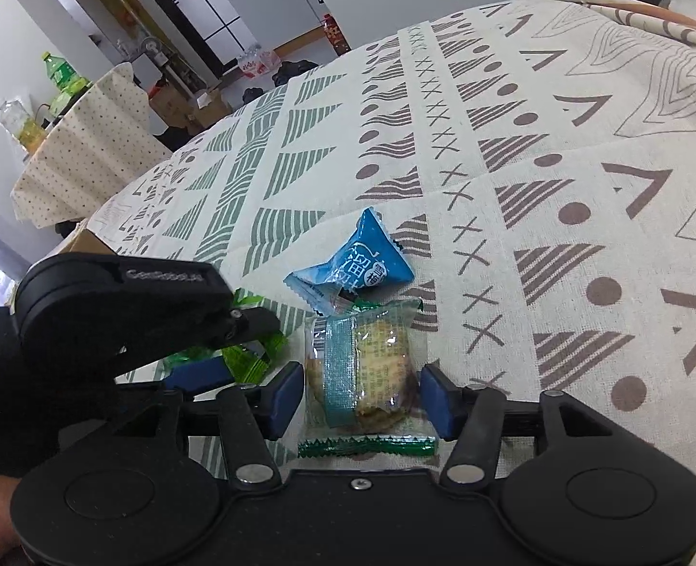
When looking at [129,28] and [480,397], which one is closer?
[480,397]

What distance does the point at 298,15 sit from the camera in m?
1.998

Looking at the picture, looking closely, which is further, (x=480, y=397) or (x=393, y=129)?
(x=393, y=129)

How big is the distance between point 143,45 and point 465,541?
11.359ft

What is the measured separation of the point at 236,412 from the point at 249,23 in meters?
2.835

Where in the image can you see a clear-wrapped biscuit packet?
(370, 371)

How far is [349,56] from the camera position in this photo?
418mm

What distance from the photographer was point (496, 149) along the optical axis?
8.07 inches

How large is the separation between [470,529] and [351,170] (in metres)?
0.257

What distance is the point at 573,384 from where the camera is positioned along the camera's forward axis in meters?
0.119

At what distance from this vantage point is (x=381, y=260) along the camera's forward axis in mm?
185

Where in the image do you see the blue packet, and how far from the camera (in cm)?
[356,268], 18.3 cm

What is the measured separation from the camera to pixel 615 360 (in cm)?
11.3

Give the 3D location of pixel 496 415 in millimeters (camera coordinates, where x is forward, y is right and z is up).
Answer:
(77, 36, -32)

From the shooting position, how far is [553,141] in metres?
0.183

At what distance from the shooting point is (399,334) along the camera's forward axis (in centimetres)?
13.6

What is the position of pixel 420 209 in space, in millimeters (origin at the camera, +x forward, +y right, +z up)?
(213, 44, 45)

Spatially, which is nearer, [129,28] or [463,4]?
[463,4]

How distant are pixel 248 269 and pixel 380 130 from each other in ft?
0.507
